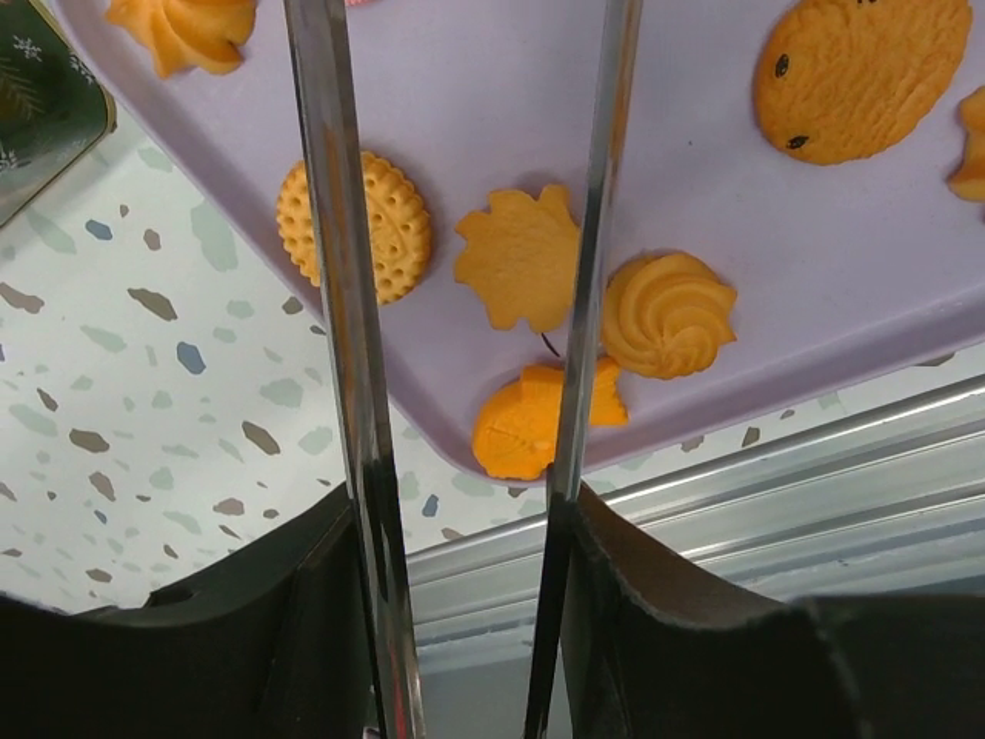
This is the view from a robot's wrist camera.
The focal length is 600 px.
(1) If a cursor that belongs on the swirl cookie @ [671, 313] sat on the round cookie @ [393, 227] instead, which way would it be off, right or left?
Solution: left
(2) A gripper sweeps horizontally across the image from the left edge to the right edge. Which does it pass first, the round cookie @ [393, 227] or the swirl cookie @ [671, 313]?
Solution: the round cookie
